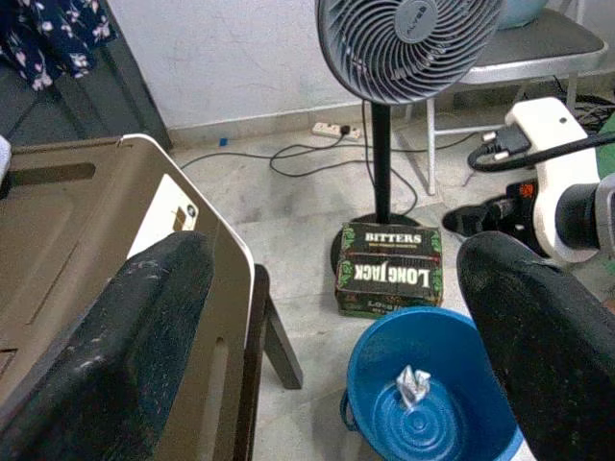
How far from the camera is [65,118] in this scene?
91.7cm

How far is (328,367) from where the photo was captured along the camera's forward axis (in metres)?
0.902

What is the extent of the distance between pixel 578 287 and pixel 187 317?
0.077m

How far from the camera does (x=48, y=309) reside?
22.1cm

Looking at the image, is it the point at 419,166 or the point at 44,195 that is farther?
the point at 419,166

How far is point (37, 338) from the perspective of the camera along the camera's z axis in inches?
8.24

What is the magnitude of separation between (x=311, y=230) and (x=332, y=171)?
0.831 ft

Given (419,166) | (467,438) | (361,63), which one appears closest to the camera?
(361,63)

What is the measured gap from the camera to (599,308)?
0.211 ft

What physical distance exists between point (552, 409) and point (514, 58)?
108.7 centimetres

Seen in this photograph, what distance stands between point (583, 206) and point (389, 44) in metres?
0.397

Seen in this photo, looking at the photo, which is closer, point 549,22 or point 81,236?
point 81,236

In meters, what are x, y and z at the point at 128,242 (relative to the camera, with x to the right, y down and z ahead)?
(-0.129, 0.007, 0.278)

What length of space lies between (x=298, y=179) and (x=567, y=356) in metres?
1.251

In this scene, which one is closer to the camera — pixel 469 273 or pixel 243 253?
pixel 469 273

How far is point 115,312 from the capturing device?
0.061 m

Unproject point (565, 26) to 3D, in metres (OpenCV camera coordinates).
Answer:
(0.667, -0.539, 1.012)

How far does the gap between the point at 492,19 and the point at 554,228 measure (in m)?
0.419

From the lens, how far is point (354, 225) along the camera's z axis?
953mm

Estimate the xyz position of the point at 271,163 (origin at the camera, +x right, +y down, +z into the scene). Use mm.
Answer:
(-133, -238, 1359)

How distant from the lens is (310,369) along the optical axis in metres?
0.904

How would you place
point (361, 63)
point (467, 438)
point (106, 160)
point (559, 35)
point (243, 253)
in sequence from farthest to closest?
point (559, 35), point (467, 438), point (361, 63), point (243, 253), point (106, 160)

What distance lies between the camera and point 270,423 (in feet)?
2.759
